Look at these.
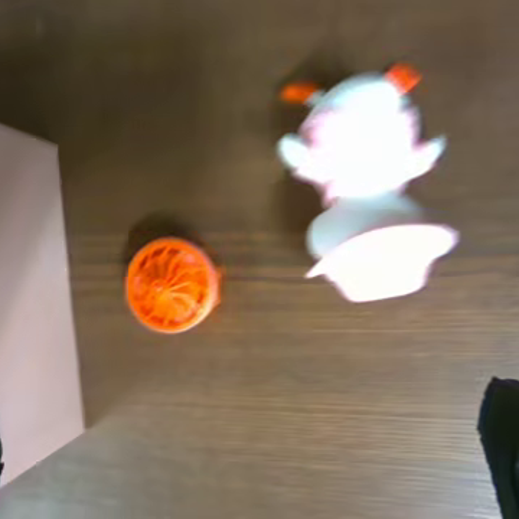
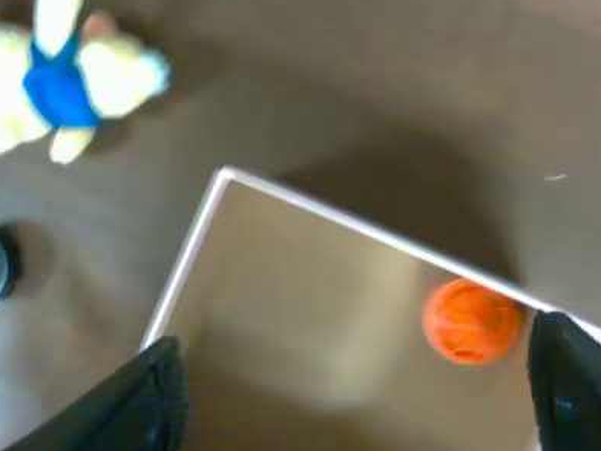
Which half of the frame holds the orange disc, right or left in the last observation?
Right

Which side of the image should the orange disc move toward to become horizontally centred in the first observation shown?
Right

